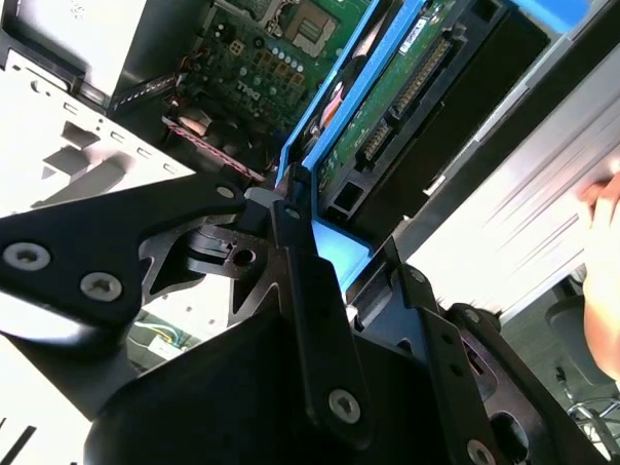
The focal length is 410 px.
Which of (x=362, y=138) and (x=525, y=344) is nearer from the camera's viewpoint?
(x=362, y=138)

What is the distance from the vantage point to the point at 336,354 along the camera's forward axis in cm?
7.5

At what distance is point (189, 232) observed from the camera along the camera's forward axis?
0.327 ft

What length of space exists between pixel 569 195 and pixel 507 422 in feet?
1.48

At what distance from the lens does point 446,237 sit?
0.51m

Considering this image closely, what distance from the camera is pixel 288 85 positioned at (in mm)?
418

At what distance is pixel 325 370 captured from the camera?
0.231 feet

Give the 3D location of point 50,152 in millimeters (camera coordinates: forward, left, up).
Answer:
(508, 330, 102)

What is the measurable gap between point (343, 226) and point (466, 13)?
69 millimetres

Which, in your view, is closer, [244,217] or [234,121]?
[244,217]

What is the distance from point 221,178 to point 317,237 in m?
0.04

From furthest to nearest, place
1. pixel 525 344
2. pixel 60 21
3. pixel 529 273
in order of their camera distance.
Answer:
1. pixel 525 344
2. pixel 529 273
3. pixel 60 21

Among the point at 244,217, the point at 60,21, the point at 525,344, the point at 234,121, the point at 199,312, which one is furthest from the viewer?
the point at 525,344

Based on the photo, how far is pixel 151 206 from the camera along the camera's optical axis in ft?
0.30

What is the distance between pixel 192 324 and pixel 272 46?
433 millimetres

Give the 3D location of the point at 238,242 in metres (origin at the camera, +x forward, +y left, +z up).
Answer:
(0.109, 0.019, -0.003)

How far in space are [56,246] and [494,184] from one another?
48.0 centimetres

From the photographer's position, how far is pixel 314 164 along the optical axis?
16.1 cm

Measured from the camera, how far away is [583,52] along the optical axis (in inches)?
9.54

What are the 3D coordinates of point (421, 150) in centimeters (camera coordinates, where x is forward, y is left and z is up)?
(12.1, -3.3, 2.4)

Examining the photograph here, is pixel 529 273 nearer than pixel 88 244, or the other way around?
pixel 88 244

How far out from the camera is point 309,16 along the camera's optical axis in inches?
15.10

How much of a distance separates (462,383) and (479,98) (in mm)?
75
